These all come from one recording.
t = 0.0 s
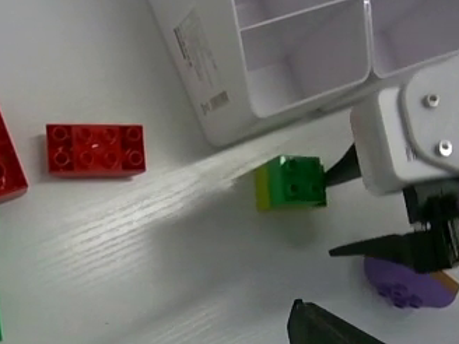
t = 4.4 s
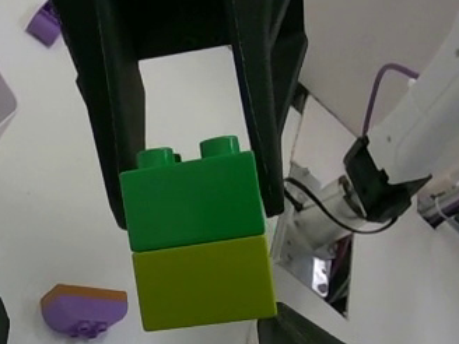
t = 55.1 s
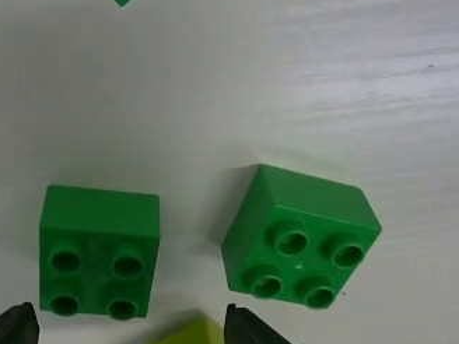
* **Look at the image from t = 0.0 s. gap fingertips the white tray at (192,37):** 26.0 centimetres
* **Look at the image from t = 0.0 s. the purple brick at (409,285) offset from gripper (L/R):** right by 19.1 centimetres
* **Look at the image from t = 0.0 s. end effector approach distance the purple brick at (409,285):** 14.8 centimetres
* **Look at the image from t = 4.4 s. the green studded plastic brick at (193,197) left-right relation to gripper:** right
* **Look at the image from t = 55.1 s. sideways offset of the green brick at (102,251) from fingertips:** left by 0.6 centimetres
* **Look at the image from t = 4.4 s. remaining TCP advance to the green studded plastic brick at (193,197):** 0.7 centimetres
